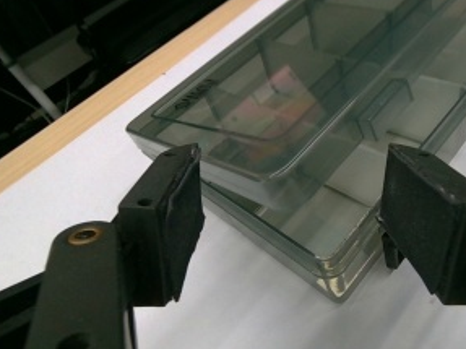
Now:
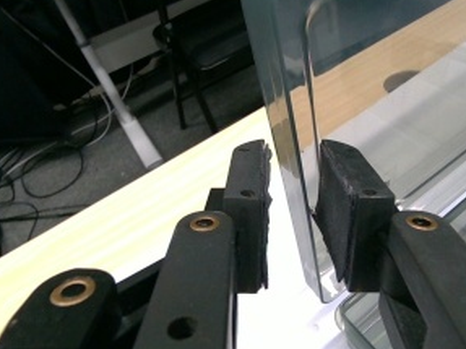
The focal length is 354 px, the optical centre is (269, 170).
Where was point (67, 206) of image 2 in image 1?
hidden
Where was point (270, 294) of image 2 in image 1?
[126, 170]
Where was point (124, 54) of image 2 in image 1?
[56, 68]
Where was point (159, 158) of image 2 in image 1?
hidden
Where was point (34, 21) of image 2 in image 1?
out of view
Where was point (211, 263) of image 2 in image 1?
on the gripper
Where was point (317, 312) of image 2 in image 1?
hidden
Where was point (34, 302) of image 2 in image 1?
on the gripper
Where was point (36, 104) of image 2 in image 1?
out of view
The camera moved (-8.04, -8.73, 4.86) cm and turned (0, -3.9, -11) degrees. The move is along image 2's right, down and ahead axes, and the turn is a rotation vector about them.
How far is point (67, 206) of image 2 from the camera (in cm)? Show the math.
In image 1: hidden, so can't triangulate
Depth ≈ 122.9 cm
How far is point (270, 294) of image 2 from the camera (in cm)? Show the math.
In image 1: (126, 170)
Lens distortion: small
With the camera's turn undone = (126, 170) rotated by (0, 3.9, 11) degrees = (156, 146)
Shift in y = 146 - 294 = -148 px
Pixels from centre = 146 - 170 = -24 px
Depth = (focal length × move down - pixels from centre × move ahead) / shift = (354 × (-8.73) - (-24) × 4.86) / (-148) = (-3090.42 - (-116.64)) / (-148) = -2973.78 / (-148) = 20.1 cm
